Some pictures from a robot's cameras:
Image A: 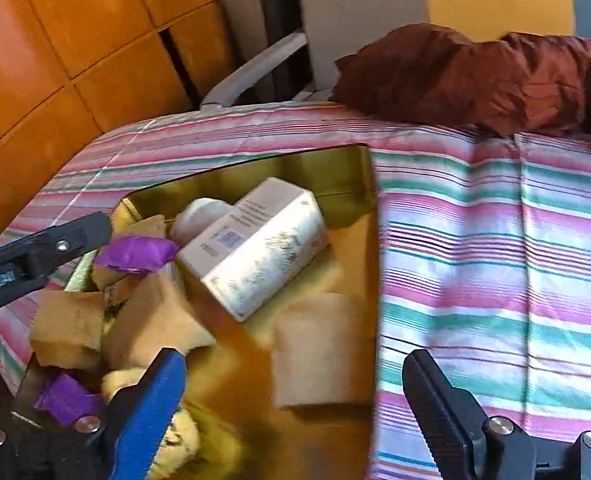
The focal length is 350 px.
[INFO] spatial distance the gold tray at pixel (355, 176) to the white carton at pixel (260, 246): 121 mm
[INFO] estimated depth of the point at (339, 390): 160 mm
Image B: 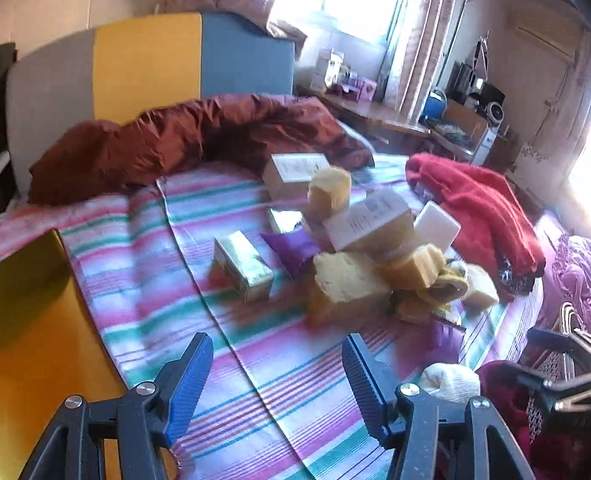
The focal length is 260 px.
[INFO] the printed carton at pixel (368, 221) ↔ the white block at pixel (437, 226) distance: 109 mm
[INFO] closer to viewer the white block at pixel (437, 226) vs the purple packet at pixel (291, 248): the purple packet
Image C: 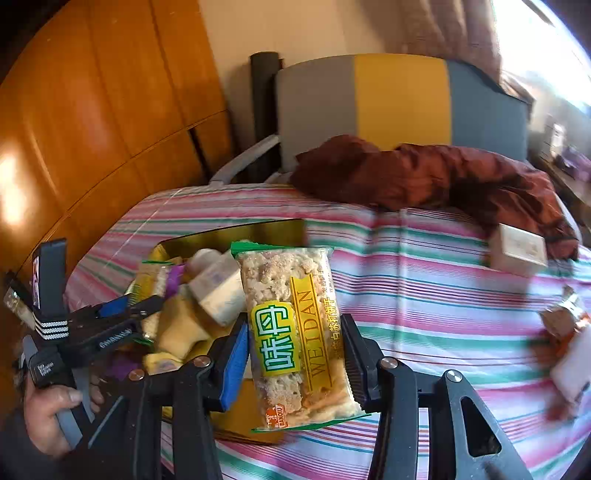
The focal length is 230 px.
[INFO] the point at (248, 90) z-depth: 1083 mm
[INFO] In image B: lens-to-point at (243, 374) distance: 192 mm
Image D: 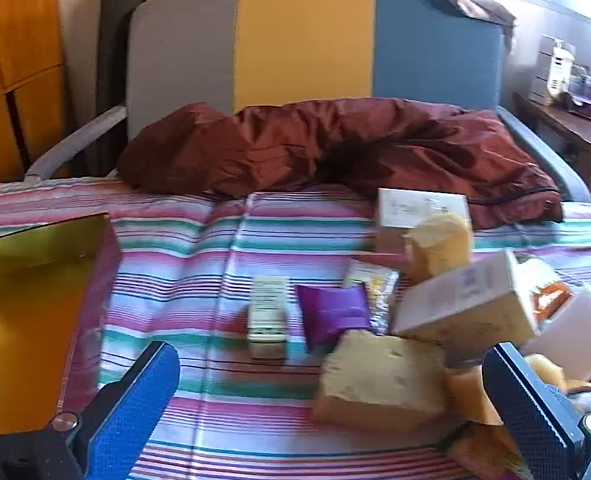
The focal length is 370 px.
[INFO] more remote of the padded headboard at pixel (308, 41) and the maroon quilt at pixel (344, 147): the padded headboard
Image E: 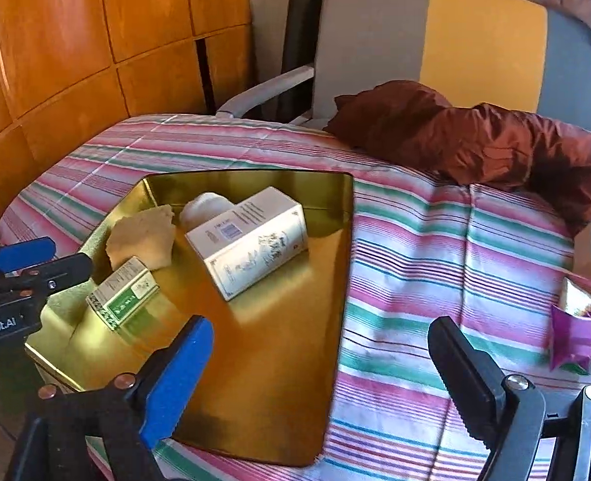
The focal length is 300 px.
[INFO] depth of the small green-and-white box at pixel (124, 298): 255 mm
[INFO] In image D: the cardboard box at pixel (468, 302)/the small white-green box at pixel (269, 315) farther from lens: the small white-green box
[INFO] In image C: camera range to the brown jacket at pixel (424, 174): 307 mm
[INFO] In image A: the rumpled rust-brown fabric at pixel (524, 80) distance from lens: 268 mm
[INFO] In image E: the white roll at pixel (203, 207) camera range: 308 mm
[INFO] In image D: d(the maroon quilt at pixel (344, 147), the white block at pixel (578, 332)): 363 mm
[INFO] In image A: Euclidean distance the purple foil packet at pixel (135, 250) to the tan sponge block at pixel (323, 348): 162 mm
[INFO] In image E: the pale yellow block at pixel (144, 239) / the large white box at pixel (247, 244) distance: 125 mm
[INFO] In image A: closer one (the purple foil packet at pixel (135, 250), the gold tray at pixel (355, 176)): the purple foil packet
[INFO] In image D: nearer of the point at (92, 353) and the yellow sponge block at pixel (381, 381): the yellow sponge block at pixel (381, 381)
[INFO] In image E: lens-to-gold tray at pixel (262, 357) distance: 227 mm
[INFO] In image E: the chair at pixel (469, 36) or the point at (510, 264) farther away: the chair at pixel (469, 36)
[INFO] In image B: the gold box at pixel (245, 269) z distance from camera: 240 mm
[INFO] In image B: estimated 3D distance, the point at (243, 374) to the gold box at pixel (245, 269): 95 mm
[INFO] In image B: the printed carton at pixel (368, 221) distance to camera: 286 mm
